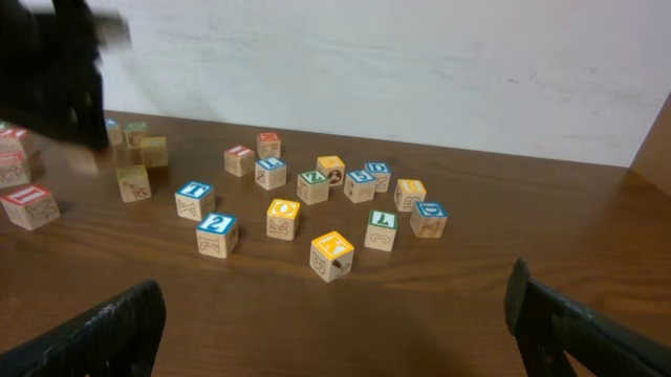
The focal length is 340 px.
Sweeping your gaze up the frame from its lower edge, which would you notice first, the big red-framed cube at x=238, y=156 or the block at x=331, y=250?
Answer: the block
Going from the top of the image toward the bottom, which do you get to later: the big red-framed cube at x=238, y=156 or the block at x=331, y=250?
Answer: the block
